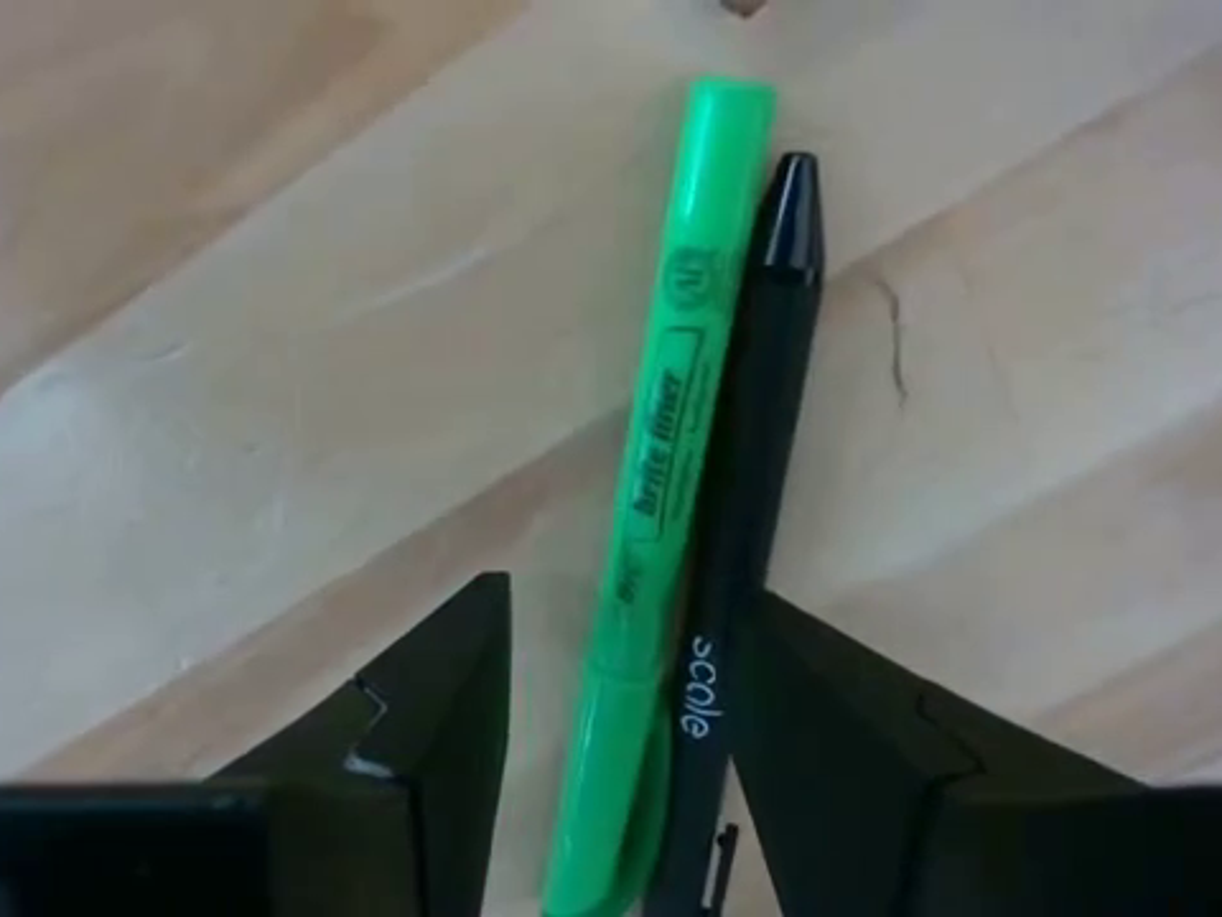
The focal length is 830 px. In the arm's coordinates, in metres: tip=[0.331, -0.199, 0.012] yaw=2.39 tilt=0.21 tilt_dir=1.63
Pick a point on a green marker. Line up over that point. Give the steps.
Green marker: at (614, 790)
Going straight down, the gripper lands at: (615, 610)
Gap right in the image: about 0.000 m
Gap up in the image: about -0.028 m
Image right, in the arm's axes = (cos(yaw), sin(yaw)) = (cos(2.39), sin(2.39)) = (-0.731, 0.683)
Image up, in the arm's axes = (-sin(yaw), cos(yaw)) = (-0.683, -0.731)
Move = gap right * image right + gap up * image up = 0.000 * (-0.731, 0.683) + (-0.028) * (-0.683, -0.731) = (0.019, 0.020) m
Goal = tip + move = (0.331, -0.199) + (0.019, 0.020) = (0.350, -0.179) m
Distance to move = sqrt(0.019^2 + 0.020^2) = 0.028 m
Lined up before moving (within 0.02 m)? 0.028 >= 0.02, so no
